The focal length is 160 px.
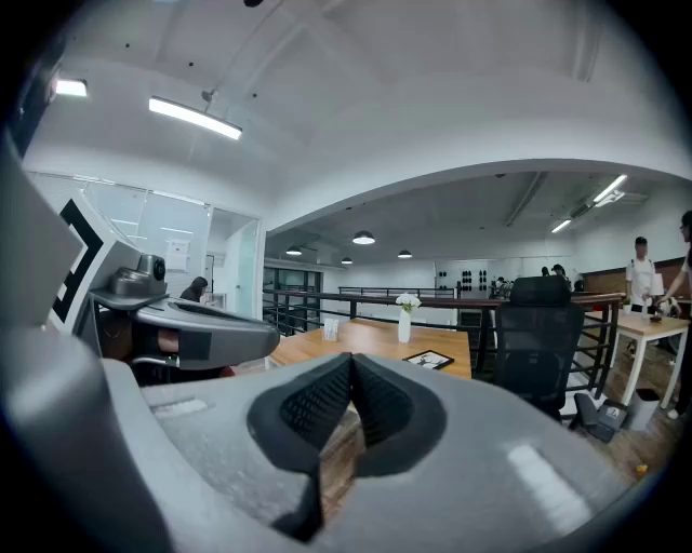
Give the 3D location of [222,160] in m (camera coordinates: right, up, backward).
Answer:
(-2.305, 2.057, -2.172)

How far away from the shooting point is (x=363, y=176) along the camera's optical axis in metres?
1.827

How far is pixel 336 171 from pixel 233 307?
3.771 m

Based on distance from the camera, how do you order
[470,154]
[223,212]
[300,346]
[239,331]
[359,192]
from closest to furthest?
[239,331] < [300,346] < [470,154] < [359,192] < [223,212]

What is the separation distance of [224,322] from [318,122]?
316.0cm

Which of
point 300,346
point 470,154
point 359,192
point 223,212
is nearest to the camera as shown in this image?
point 300,346

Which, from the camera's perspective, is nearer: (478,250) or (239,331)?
(239,331)

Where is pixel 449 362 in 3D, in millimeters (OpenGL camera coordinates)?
(464, -414, -630)

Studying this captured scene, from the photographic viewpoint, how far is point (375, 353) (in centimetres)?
79.7

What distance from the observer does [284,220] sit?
110.76 inches

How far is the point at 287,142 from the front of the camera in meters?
2.317

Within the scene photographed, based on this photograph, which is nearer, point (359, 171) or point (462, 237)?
point (359, 171)

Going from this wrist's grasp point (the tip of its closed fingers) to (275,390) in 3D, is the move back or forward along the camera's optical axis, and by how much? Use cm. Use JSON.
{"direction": "back", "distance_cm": 5.6}

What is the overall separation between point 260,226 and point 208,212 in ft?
3.356

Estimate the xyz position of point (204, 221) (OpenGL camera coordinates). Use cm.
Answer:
(-249.7, 88.9, -222.4)

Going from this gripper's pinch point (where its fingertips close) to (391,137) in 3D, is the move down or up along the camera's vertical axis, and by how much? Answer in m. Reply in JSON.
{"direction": "up", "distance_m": 1.701}

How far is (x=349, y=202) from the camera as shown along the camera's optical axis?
205.0cm

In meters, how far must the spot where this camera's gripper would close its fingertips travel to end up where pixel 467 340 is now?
1.176

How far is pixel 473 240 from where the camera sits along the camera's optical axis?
497.5 cm

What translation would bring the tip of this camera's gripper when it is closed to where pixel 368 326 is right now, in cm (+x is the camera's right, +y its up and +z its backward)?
(16.9, -39.6, -121.0)

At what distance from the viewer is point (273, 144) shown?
2.298 m

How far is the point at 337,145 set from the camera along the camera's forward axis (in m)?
2.153

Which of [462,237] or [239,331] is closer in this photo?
[239,331]

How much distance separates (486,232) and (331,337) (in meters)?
6.478

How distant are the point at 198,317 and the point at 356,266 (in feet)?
22.207

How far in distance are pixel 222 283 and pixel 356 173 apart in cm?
422.3

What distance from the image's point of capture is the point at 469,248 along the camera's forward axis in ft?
16.614
